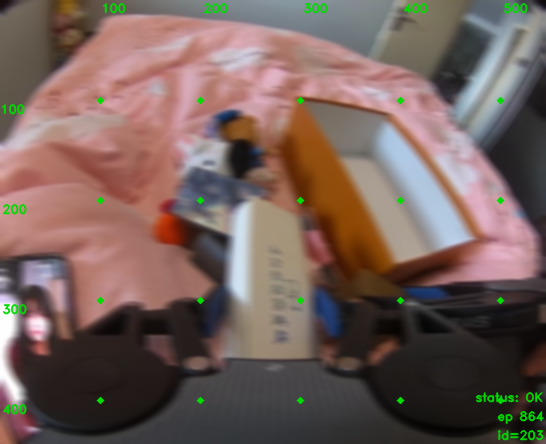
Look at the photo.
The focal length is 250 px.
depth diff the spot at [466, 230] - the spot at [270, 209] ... 14.1 cm
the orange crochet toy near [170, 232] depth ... 26.0 cm
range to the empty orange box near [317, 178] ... 33.3 cm
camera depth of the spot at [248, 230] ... 15.4 cm
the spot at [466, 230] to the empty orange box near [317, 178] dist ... 25.2 cm
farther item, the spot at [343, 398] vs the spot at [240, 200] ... the spot at [240, 200]
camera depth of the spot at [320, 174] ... 32.5 cm
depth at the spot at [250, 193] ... 24.5 cm
